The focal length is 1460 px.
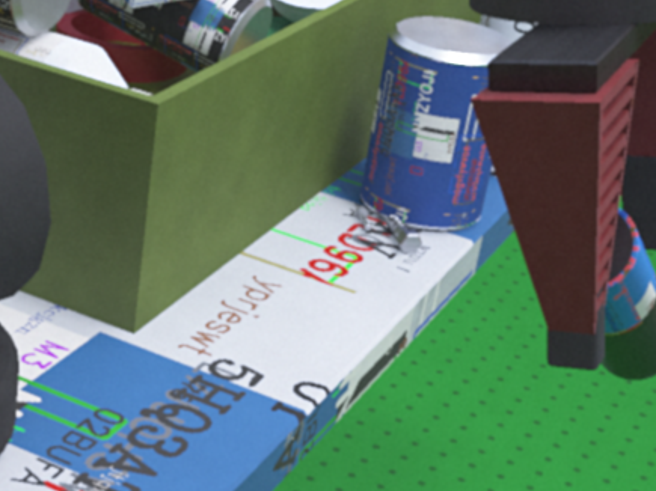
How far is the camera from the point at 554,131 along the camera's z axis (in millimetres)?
266

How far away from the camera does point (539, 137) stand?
268 millimetres

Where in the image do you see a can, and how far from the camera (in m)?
(430,125), 0.831 m

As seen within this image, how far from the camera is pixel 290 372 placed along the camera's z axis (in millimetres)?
694

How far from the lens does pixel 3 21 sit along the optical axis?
841mm

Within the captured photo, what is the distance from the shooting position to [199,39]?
0.956 meters

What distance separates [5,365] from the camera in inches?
23.43

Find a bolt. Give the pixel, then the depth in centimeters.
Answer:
[404, 235], 82.7 centimeters

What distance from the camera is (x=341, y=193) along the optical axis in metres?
0.895

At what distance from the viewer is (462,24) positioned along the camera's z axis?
0.867m
